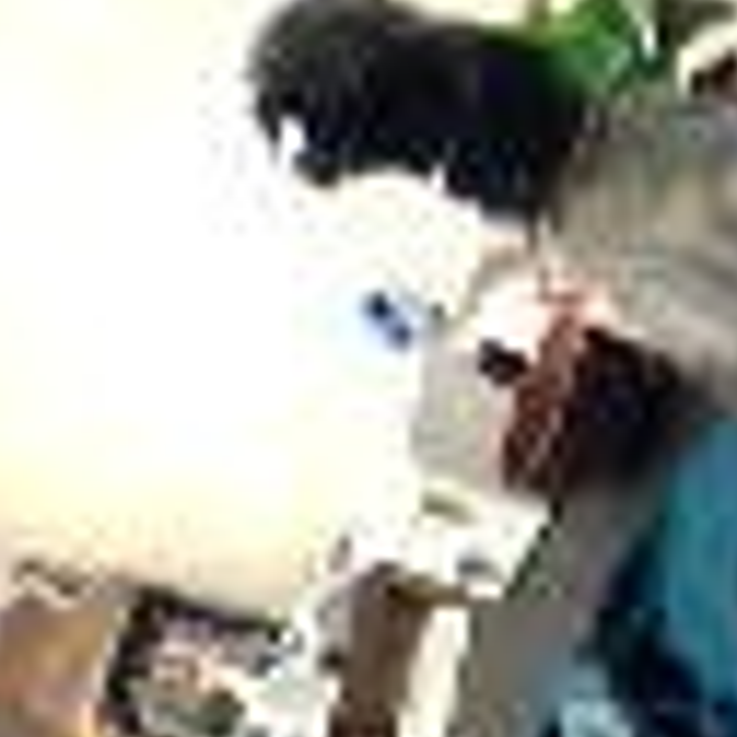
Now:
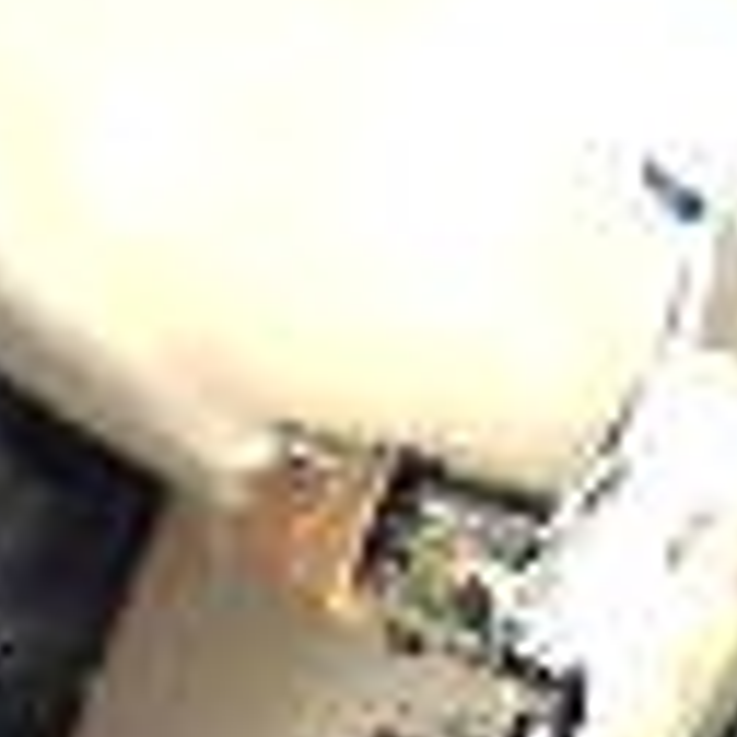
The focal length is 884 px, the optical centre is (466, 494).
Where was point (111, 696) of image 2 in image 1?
out of view
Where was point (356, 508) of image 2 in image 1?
[99, 639]
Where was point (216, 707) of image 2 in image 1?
out of view
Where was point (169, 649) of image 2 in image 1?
out of view
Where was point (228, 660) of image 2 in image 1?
out of view
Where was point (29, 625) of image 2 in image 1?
out of view
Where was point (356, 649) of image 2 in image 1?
out of view
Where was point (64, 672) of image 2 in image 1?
out of view
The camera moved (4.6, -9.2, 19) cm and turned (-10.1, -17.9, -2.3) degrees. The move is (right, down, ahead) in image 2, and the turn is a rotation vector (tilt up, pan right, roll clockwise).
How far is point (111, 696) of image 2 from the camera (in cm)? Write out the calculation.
Match in image 1: out of view, so can't triangulate
Depth by eye ~ 623.5 cm
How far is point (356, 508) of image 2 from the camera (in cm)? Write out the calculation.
Match in image 1: (99, 639)
Lens distortion: too large to triangulate
Depth by eye ~ 267.2 cm
